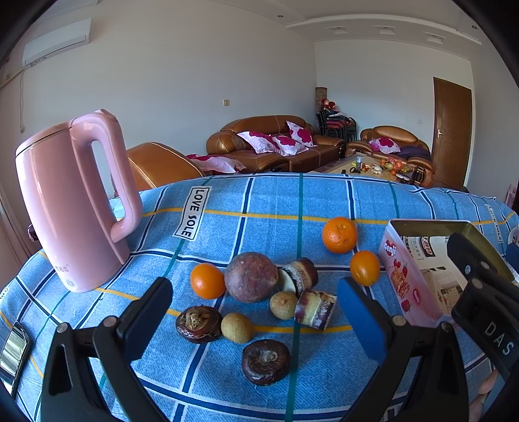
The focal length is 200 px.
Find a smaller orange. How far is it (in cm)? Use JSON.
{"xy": [208, 284], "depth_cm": 17.9}
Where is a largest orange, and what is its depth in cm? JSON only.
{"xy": [339, 232], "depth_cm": 22.1}
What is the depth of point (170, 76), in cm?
165.5
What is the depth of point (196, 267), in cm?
19.0
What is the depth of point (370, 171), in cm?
151.7
